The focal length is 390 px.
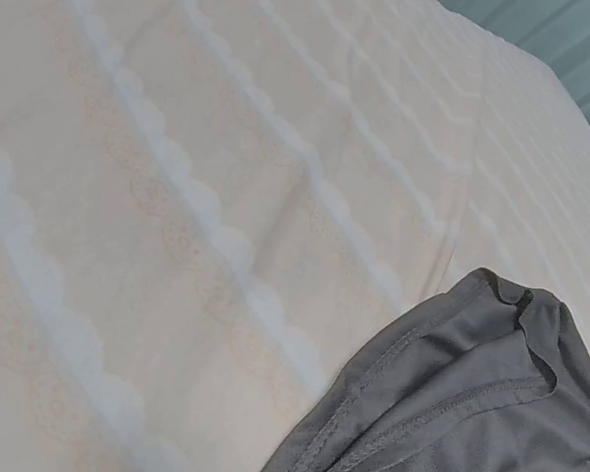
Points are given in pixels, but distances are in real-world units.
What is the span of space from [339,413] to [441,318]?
0.090 meters

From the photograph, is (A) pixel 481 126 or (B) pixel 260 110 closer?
(B) pixel 260 110

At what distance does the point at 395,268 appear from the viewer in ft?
0.759

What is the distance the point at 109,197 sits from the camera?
181 millimetres

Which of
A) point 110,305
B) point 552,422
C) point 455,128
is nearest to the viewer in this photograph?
point 110,305

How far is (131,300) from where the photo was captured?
16.0cm

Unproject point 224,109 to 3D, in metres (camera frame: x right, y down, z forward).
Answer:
(-0.043, -0.073, 0.241)

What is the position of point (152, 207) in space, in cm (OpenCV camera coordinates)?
(-6.4, -1.4, 18.6)

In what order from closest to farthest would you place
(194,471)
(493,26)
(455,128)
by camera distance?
(194,471) < (455,128) < (493,26)

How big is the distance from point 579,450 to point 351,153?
28.6cm

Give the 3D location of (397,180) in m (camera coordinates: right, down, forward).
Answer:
(0.070, -0.042, 0.280)

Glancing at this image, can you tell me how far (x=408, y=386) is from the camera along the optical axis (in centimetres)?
17.8

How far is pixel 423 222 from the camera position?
0.267 meters

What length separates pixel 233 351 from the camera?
6.46 inches

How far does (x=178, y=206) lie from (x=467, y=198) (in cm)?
23.2

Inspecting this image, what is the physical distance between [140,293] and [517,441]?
22.3 cm

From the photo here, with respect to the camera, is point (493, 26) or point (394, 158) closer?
point (394, 158)

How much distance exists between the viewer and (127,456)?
0.417 feet

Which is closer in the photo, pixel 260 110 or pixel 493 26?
pixel 260 110

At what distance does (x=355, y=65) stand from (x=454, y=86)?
0.566ft

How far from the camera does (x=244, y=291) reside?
7.17 inches

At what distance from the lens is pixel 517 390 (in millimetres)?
212

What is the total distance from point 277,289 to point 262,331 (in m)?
0.023
